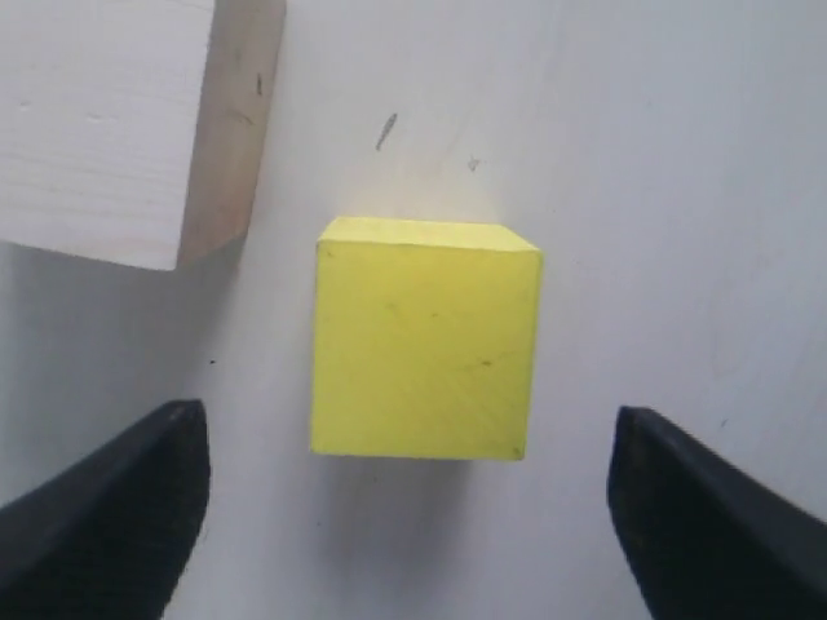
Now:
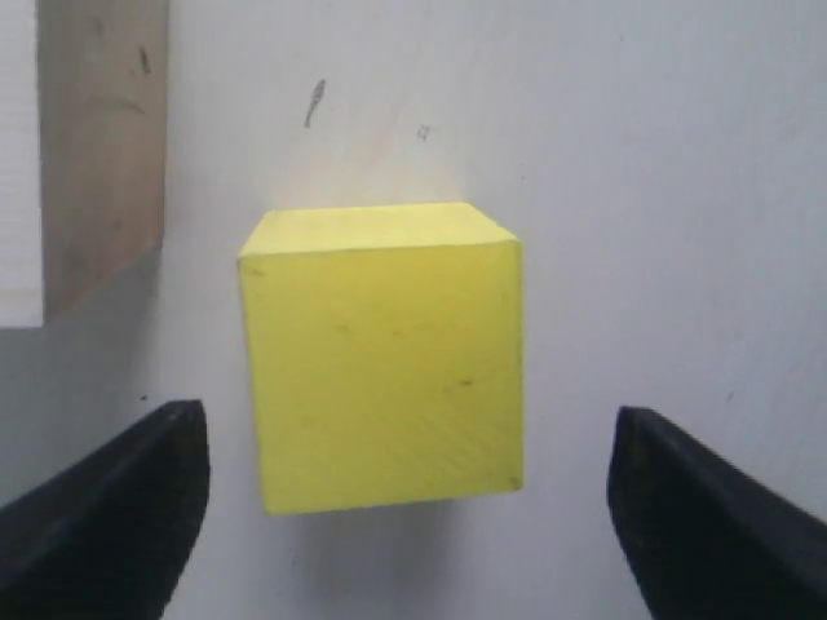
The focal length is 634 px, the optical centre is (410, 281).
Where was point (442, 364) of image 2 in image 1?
[467, 346]
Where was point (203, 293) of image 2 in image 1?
[274, 278]
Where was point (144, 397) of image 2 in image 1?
[213, 361]
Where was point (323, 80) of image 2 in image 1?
[395, 114]
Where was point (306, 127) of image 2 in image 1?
[377, 150]
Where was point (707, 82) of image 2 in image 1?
[720, 145]
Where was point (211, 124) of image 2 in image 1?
[300, 140]
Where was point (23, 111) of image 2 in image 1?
[187, 112]
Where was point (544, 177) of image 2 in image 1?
[571, 211]
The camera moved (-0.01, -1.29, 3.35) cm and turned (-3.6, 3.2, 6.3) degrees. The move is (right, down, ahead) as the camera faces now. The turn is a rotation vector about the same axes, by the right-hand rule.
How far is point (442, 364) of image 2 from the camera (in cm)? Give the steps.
In image 1: (467, 346)
Lens distortion: small
Corrected for the turn = (467, 346) rotated by (3.6, -3.2, -6.3) degrees = (436, 301)
Disparity in y = 301 - 364 = -63 px
Pixels from centre = 301 - 281 = 20 px
Depth = (focal length * move down - pixels from centre * move ahead) / disparity = (634 * (-1.29) - 20 * 3.35) / (-63) = (-817.86 - 67) / (-63) = -884.86 / (-63) = 14.0 cm
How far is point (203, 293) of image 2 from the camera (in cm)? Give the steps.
In image 1: (274, 278)
Lens distortion: small
Corrected for the turn = (274, 278) rotated by (3.6, -3.2, -6.3) degrees = (235, 255)
Disparity in y = 255 - 293 = -38 px
Pixels from centre = 255 - 281 = -26 px
Depth = (focal length * move down - pixels from centre * move ahead) / disparity = (634 * (-1.29) - (-26) * 3.35) / (-38) = (-817.86 - (-87.1)) / (-38) = -730.76 / (-38) = 19.2 cm
